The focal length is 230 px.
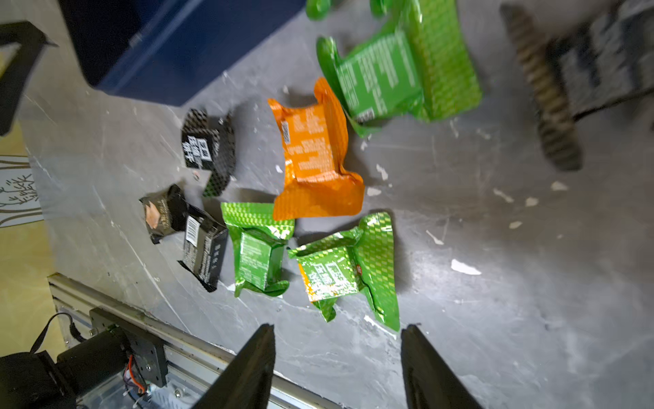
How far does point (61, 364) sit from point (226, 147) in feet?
1.19

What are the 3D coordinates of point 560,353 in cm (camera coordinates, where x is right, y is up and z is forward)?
(12.7, -7.7, 12.8)

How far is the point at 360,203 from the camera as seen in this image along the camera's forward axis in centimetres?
14.3

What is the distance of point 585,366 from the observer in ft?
0.41

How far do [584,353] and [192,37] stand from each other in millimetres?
288

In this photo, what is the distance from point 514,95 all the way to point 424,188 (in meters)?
0.06

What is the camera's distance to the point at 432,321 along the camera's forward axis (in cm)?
15.5

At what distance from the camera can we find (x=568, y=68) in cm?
9.5

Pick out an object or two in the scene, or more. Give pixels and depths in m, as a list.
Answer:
- green packet (348, 270): 0.154 m
- patterned black packet (205, 149): 0.192 m

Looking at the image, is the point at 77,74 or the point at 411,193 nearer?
the point at 411,193

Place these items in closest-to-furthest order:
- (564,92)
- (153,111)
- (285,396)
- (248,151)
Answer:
1. (564,92)
2. (248,151)
3. (285,396)
4. (153,111)

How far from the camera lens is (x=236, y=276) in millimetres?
209

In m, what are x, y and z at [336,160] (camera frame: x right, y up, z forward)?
(0.003, 0.027, 0.150)

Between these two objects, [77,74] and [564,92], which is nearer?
[564,92]

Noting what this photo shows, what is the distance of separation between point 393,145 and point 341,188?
1.65 inches

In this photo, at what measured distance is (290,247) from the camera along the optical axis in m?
0.19

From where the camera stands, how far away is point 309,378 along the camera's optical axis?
0.697 ft

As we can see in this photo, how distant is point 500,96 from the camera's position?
121 mm
